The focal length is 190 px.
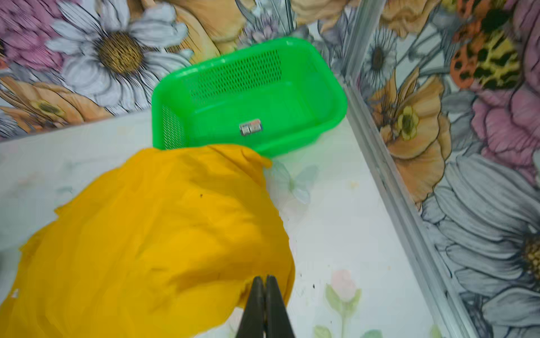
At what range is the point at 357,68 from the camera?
20.41 inches

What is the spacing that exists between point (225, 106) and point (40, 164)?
0.501 m

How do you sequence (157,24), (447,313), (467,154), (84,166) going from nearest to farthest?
(467,154)
(447,313)
(157,24)
(84,166)

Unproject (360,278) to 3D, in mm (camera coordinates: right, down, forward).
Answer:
(163, 158, 321)

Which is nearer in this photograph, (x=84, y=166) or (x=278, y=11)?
(x=278, y=11)

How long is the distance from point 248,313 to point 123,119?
63.1 centimetres

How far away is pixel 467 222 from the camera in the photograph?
301 millimetres

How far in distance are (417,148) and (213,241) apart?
414 millimetres

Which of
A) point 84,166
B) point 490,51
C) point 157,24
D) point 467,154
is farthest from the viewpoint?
point 84,166

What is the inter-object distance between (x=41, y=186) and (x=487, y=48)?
0.877m

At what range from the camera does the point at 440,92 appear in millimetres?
309

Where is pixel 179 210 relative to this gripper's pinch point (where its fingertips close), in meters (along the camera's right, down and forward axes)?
(-0.113, -0.011, 0.156)

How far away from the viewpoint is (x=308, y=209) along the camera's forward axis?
37.6cm

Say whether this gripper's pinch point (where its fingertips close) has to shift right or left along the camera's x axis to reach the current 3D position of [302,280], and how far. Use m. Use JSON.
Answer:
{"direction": "right", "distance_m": 0.065}

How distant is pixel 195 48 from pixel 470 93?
0.519 metres

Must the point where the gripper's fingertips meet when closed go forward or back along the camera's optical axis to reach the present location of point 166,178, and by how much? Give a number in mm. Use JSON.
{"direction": "forward", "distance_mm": 203}

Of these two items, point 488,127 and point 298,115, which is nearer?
point 488,127

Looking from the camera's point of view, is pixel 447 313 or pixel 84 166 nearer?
pixel 447 313

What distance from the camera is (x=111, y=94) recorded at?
0.513 meters

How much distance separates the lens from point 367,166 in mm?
400

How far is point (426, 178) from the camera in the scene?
36.4 centimetres

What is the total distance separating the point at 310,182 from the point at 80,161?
22.57 inches

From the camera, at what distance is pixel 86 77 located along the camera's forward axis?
465 millimetres

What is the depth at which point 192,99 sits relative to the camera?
47.7 centimetres

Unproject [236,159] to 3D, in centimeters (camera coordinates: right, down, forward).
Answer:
(-4.7, -3.0, 31.1)

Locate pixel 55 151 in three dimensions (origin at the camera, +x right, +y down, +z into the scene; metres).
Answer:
(-0.559, -0.070, 0.504)

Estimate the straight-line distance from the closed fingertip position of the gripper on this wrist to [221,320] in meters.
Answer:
0.086
